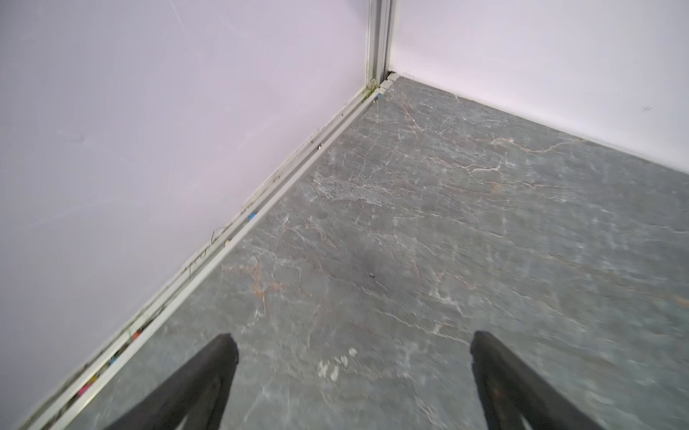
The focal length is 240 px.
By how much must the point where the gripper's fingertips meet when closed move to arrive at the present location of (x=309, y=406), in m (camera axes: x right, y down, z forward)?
(-0.032, 0.097, 0.102)

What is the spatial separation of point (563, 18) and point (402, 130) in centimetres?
23.7

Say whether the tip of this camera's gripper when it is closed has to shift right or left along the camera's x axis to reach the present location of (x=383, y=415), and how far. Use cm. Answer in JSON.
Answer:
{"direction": "right", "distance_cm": 2.8}

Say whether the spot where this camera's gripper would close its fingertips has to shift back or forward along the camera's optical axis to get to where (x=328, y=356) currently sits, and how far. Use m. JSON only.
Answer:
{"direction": "forward", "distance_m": 0.121}

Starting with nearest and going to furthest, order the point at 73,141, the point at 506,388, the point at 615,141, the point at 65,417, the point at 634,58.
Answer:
the point at 506,388 → the point at 73,141 → the point at 65,417 → the point at 634,58 → the point at 615,141

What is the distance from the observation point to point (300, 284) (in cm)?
24.9

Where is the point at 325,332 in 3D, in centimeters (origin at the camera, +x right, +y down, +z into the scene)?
(-2.2, 10.5, 22.5)

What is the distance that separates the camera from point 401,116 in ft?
1.289

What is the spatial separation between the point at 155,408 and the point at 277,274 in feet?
0.640

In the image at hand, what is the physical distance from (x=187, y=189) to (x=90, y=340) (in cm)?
15.6

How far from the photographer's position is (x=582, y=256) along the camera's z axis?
260mm

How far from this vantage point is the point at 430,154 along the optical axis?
0.347 m

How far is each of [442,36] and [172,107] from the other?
41.0 cm

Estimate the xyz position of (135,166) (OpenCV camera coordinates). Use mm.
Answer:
(-180, -36, 204)

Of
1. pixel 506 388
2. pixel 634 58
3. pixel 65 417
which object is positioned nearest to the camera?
pixel 506 388

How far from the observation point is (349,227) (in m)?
0.285

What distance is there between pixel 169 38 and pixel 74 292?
21.0cm

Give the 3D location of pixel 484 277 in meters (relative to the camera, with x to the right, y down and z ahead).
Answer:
(0.140, 0.063, 0.250)

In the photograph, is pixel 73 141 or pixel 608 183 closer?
pixel 73 141

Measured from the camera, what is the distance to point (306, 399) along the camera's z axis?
0.199 metres

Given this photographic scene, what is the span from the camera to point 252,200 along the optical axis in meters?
0.330

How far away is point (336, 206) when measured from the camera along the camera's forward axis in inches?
11.83

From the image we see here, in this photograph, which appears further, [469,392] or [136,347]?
[136,347]

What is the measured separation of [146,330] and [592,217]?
0.493m

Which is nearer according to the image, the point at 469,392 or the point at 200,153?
the point at 469,392

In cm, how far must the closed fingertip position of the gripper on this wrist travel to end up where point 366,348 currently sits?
14.0

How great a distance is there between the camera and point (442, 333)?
22.3cm
